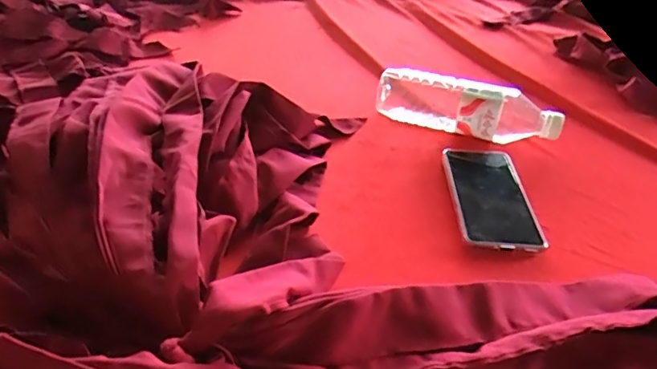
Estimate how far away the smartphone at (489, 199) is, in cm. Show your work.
Opposite edges: (442, 151), (548, 246)
Physical size across the line of sight ≈ 14.7 cm
Size in the image = √((548 - 442)² + (246 - 151)²) = 142 px
Focal length ≈ 500 px
Distance from the camera = focal length · physical size / size in the image = 500 · 14.7 / 142 = 51.8 cm
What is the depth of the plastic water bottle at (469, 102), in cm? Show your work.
Opposite edges: (377, 90), (564, 125)
Physical size across the line of sight ≈ 23.6 cm
Size in the image = √((564 - 377)² + (125 - 90)²) = 190 px
Distance from the camera = focal length · physical size / size in the image = 500 · 23.6 / 190 = 62.1 cm
